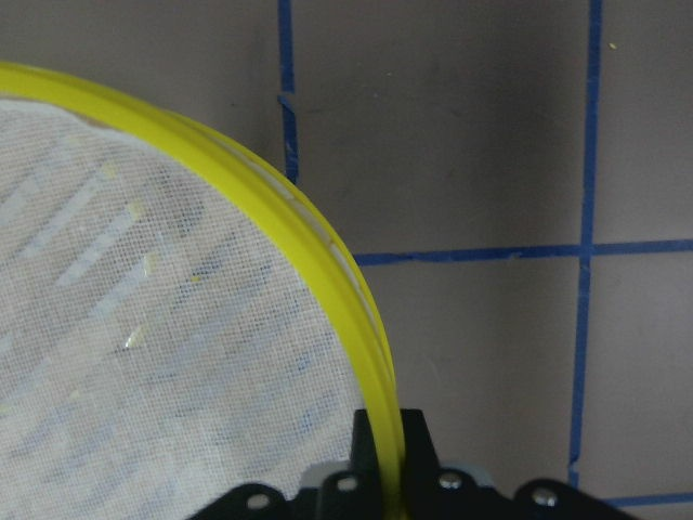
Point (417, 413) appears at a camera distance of 6.0 inches.
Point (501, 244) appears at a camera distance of 16.3 inches.
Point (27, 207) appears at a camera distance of 5.8 inches.
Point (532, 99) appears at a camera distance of 15.5 inches.
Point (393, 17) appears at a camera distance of 15.0 inches.
